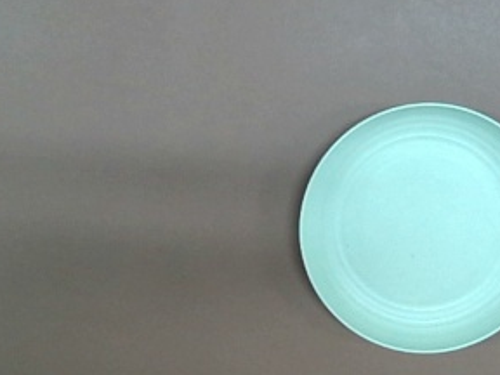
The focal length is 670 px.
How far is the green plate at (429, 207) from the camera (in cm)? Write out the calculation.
True span: about 22.2 cm
Edges: (427, 105), (427, 351)
Apparent span = 351 - 105 = 246 px
Depth = focal length * true span / apparent span = 670 * 22.2 / 246 = 60.5 cm
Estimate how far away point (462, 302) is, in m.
0.61
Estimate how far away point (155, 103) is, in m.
0.60
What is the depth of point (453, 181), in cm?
60.3
